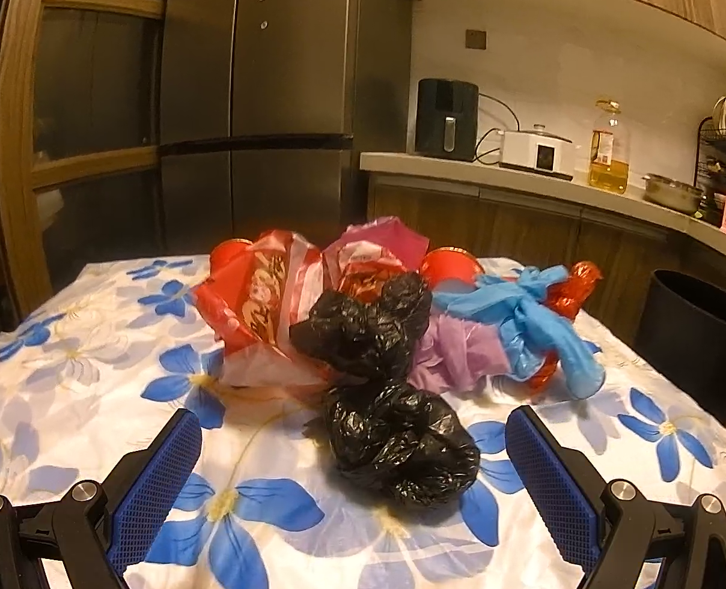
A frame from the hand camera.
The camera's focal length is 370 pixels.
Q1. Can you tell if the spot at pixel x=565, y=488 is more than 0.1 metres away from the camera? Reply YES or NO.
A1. NO

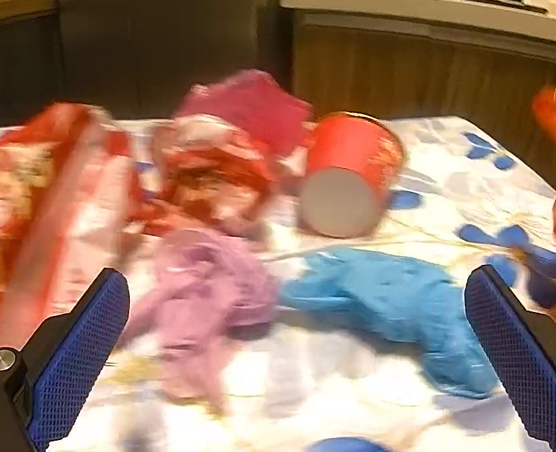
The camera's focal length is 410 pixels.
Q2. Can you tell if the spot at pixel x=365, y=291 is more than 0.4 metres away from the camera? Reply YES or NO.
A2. NO

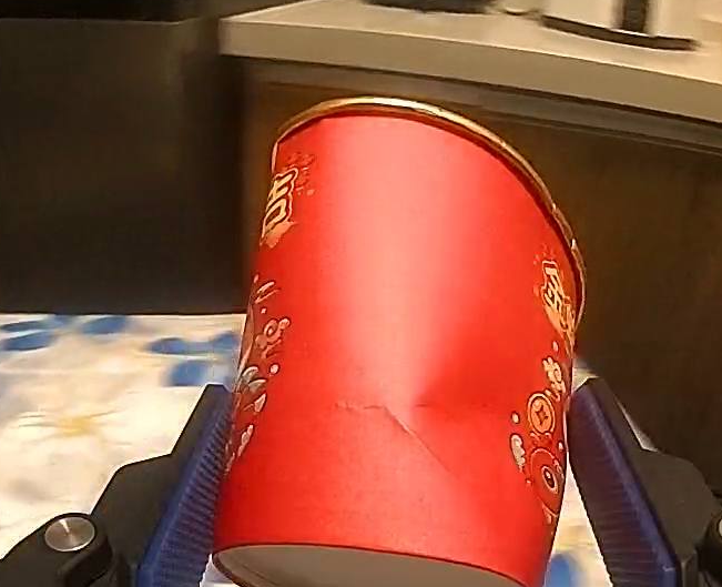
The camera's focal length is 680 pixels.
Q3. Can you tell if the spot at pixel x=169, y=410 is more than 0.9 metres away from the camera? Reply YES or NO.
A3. NO

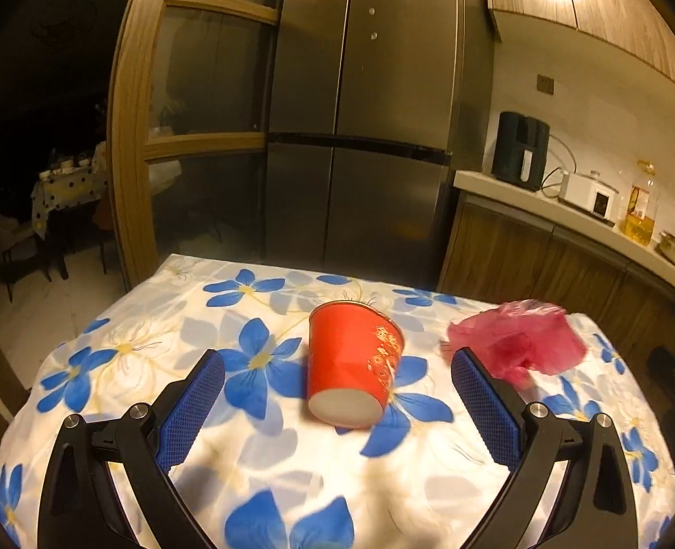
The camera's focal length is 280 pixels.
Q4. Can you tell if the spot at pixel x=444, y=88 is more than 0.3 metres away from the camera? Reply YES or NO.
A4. YES

